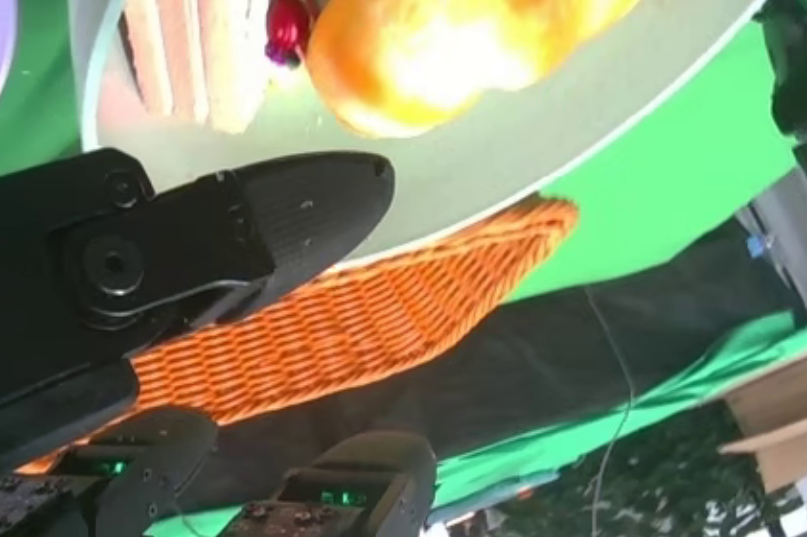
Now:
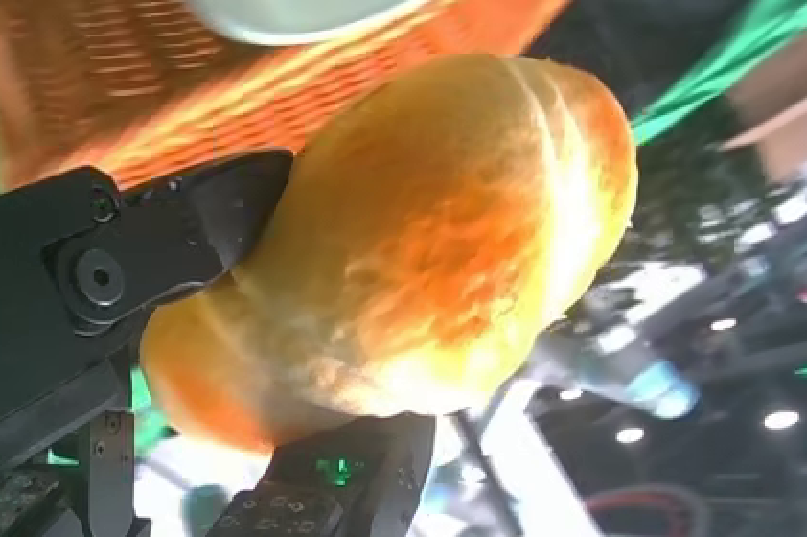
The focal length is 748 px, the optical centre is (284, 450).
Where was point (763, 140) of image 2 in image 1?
[762, 451]
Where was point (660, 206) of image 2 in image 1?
[664, 492]
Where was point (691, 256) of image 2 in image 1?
out of view
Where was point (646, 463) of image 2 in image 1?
out of view
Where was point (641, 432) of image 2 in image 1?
out of view
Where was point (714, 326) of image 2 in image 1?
out of view
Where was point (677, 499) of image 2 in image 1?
out of view
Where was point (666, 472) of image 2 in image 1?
out of view
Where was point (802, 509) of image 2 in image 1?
out of view
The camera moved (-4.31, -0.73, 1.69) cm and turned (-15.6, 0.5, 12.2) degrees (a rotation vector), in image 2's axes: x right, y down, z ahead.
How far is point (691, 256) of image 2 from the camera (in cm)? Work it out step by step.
Same point in image 1: out of view, so can't triangulate
Depth ≈ 412.4 cm
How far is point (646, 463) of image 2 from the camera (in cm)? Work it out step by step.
Same point in image 1: out of view, so can't triangulate
Depth ≈ 509.6 cm
